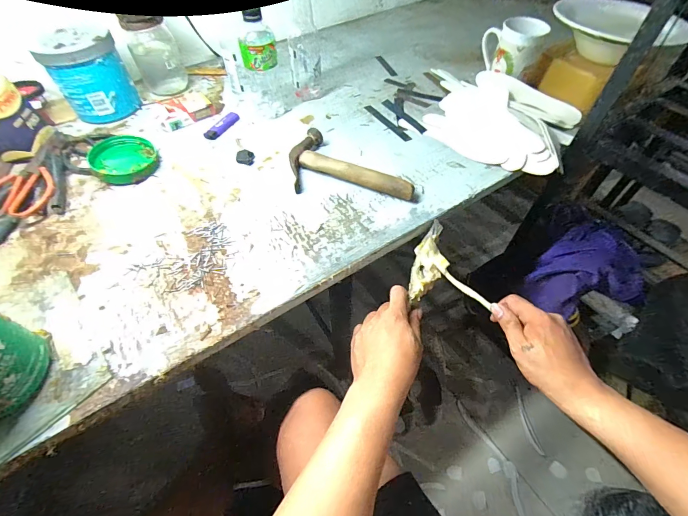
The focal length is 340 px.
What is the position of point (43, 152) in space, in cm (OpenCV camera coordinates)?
(-46.9, -16.4, 53.3)

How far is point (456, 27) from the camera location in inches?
34.48

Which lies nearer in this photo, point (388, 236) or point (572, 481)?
point (388, 236)

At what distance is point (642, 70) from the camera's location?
57.7cm

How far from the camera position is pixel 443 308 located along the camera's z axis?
3.653ft

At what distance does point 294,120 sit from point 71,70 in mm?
356

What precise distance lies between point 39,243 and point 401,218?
1.639 ft

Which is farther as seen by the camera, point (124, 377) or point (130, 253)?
point (130, 253)

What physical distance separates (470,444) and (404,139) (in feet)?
2.533

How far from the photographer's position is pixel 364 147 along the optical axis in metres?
0.591

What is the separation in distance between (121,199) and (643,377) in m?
0.944

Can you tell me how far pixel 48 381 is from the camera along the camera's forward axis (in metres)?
0.356

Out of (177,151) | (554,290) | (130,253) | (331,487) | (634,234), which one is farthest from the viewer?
(634,234)

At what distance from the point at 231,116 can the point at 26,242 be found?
365 millimetres

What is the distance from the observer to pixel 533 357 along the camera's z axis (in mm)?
375

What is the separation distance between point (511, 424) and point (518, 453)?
0.222 feet

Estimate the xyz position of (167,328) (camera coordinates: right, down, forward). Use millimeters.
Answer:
(-205, 82, 397)

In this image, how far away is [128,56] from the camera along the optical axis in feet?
2.072

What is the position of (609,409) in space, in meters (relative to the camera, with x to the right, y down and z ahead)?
(0.258, 0.148, 0.332)

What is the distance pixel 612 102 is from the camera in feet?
1.566

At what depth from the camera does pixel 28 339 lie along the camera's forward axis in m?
0.343

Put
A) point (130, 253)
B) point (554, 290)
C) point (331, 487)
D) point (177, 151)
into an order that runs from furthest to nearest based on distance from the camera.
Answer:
point (554, 290) → point (177, 151) → point (130, 253) → point (331, 487)
